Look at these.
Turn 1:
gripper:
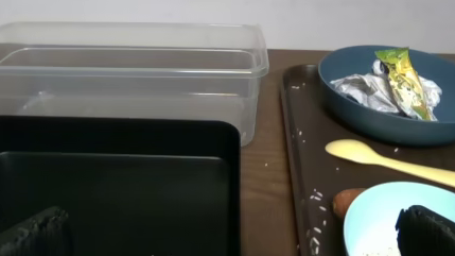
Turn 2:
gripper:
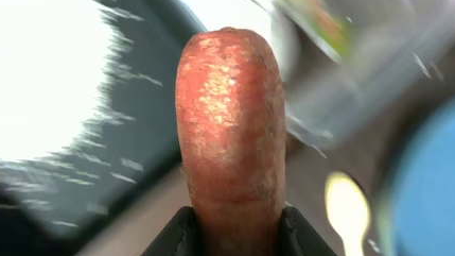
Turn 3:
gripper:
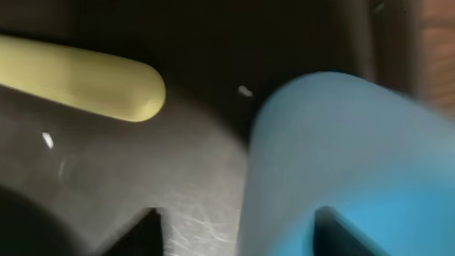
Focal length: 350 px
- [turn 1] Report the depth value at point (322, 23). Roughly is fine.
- 578 millimeters
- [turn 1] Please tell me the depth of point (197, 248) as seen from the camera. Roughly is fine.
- 279 millimeters
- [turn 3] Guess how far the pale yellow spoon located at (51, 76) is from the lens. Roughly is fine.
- 124 millimeters
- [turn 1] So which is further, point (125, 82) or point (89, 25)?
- point (89, 25)
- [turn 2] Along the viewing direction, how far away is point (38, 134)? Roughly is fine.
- 241 millimeters
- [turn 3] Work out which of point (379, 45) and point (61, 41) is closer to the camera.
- point (61, 41)
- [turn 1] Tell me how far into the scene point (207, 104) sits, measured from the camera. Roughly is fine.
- 335 millimeters
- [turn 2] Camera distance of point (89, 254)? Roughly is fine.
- 261 millimeters
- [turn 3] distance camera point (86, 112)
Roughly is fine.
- 131 millimeters
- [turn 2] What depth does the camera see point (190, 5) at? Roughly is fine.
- 237 millimeters
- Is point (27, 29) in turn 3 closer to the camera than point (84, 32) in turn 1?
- yes
